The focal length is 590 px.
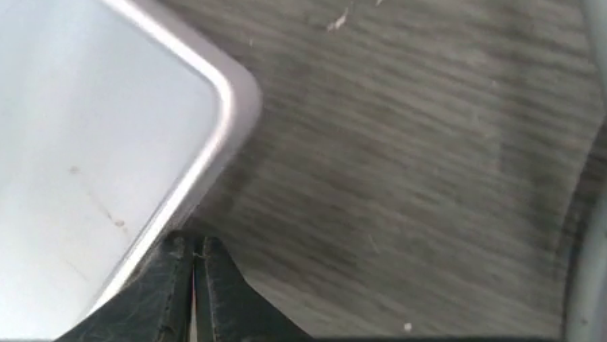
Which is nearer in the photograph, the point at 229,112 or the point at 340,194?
the point at 229,112

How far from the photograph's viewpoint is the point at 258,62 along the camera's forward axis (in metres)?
0.139

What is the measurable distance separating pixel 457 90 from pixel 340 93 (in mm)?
25

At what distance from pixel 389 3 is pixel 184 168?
5.7 centimetres

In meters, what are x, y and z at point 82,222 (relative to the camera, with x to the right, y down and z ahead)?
(-0.051, 0.012, 0.128)

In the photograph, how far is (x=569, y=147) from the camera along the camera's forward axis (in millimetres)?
130

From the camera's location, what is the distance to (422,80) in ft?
0.436

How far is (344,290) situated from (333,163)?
31mm

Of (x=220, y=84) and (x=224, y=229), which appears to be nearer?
(x=220, y=84)

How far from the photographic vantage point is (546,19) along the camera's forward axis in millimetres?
127

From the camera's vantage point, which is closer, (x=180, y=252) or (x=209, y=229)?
(x=180, y=252)

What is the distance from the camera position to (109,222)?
12.7 cm

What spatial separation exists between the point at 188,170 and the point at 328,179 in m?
0.035

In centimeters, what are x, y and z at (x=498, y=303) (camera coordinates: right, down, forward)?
(4.3, 3.0, 13.8)

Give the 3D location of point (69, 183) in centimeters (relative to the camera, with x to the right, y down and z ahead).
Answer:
(-5.4, 0.3, 12.8)

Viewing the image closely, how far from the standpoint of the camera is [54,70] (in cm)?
12.4

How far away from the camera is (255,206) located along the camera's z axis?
14.5cm

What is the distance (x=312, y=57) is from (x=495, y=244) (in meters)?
0.058

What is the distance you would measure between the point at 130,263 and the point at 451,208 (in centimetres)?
7.3

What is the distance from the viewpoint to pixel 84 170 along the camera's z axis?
127 millimetres

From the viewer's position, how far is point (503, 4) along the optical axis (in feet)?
0.419
